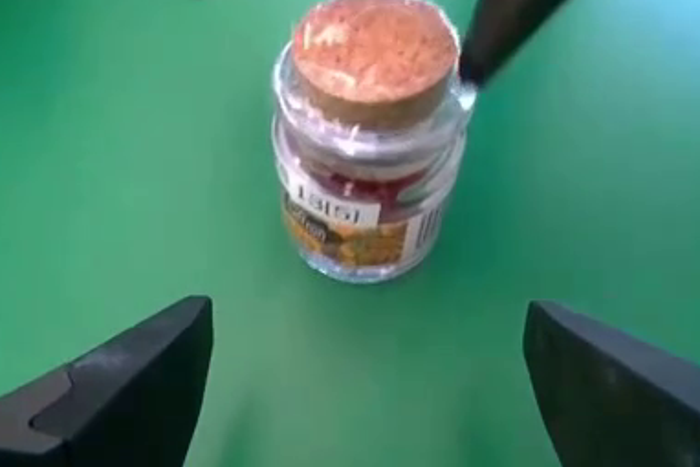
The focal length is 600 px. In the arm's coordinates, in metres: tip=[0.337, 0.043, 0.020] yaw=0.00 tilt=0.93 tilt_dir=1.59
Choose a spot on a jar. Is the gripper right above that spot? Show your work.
Jar: at (372, 136)
Going straight down, the gripper lands at: (363, 378)
Gap right in the picture ≈ 0.000 m
Gap up in the picture ≈ 0.024 m
Picture right, in the arm's axes = (cos(yaw), sin(yaw)) = (cos(0.00), sin(0.00)) = (1.000, 0.000)
Picture up, in the arm's axes = (-sin(yaw), cos(yaw)) = (0.000, 1.000)
Move = gap right * picture right + gap up * picture up = 0.000 * (1.000, 0.000) + 0.024 * (0.000, 1.000) = (0.000, 0.024) m
New position = tip + move = (0.337, 0.043) + (0.000, 0.024) = (0.337, 0.067) m
Distance to move = sqrt(0.000^2 + 0.024^2) = 0.024 m
Lined up (within 0.02 m)? 0.024 >= 0.02, so no
